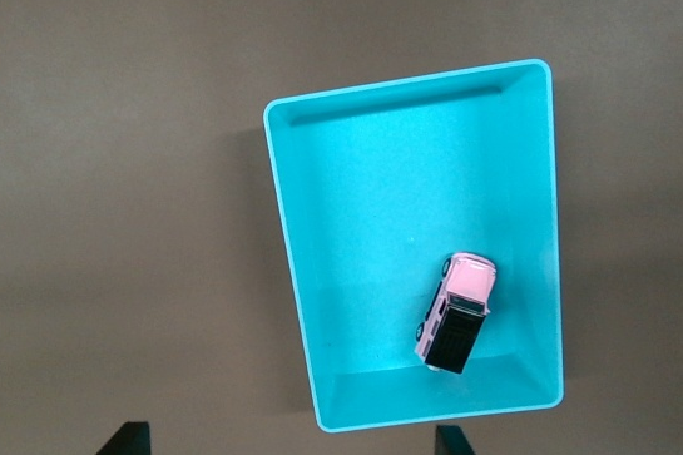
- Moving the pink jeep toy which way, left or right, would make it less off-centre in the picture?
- left
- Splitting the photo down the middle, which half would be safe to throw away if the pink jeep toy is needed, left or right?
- left
